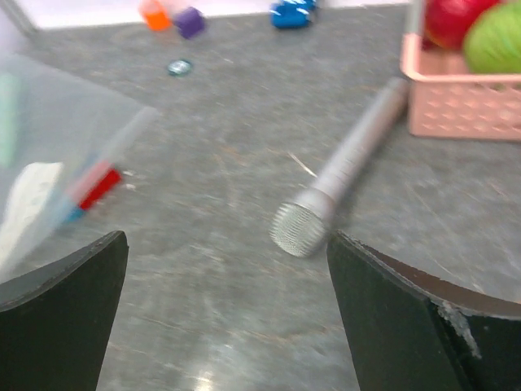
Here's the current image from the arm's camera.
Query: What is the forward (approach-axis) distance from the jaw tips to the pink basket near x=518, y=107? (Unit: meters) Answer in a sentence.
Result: Along where the gripper points, the separation between its tips and the pink basket near x=518, y=107 is 0.164 m.
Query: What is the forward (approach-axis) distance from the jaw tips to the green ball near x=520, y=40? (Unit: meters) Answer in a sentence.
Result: Along where the gripper points, the separation between its tips and the green ball near x=520, y=40 is 0.217 m.
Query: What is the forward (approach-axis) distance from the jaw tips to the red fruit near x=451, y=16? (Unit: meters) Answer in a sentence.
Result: Along where the gripper points, the separation between its tips and the red fruit near x=451, y=16 is 0.302 m.
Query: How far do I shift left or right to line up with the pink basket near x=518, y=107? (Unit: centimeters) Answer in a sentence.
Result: Centering the tool tip on the pink basket near x=518, y=107 calls for a sideways translation of 24.6 cm right.
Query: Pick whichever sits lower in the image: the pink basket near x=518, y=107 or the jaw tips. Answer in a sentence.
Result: The jaw tips are lower in the image.
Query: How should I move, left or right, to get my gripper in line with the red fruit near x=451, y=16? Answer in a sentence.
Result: To bring the tool in line with the red fruit near x=451, y=16, nudge it right.
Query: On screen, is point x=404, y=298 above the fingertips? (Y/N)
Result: N.
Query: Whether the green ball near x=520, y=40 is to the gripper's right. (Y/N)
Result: Y
